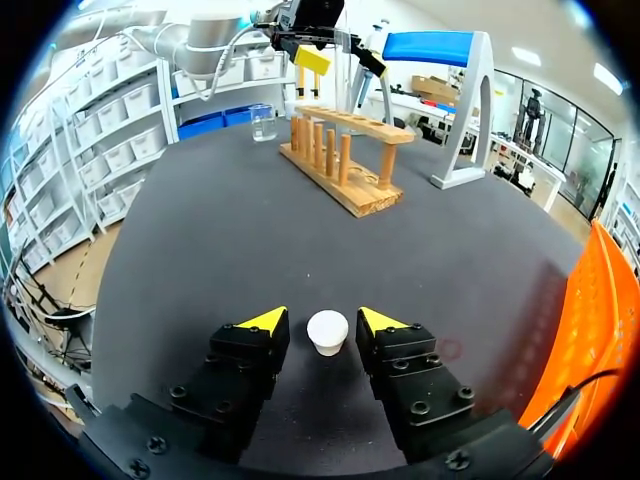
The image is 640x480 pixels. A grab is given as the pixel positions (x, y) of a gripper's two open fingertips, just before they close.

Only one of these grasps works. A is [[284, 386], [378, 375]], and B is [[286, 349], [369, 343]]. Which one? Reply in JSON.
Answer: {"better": "B", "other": "misses"}

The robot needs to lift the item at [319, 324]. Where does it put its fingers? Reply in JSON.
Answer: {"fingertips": [[292, 342], [361, 338]]}

